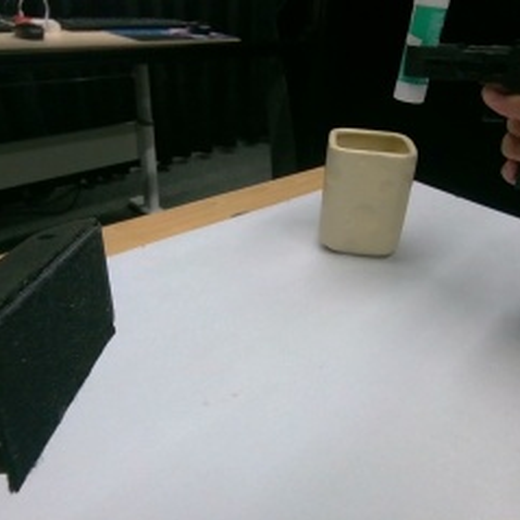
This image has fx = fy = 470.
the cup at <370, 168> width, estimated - 7.9 cm
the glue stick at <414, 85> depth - 37.8 cm
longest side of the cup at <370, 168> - 12.7 cm
